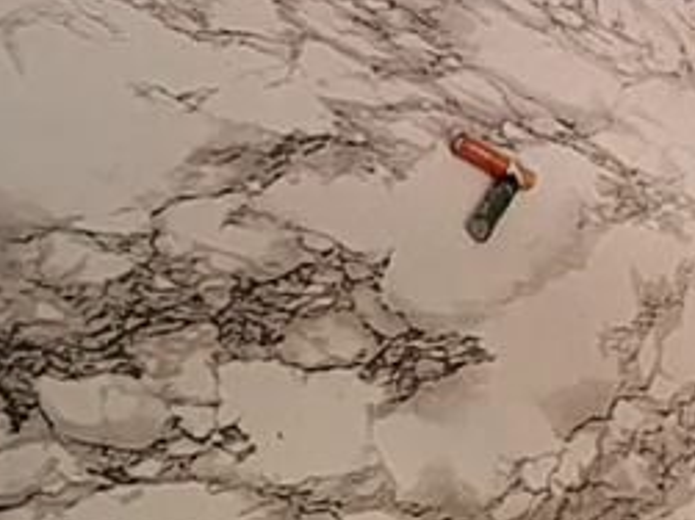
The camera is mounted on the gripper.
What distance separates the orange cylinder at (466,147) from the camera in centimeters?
approx. 39.7 centimetres
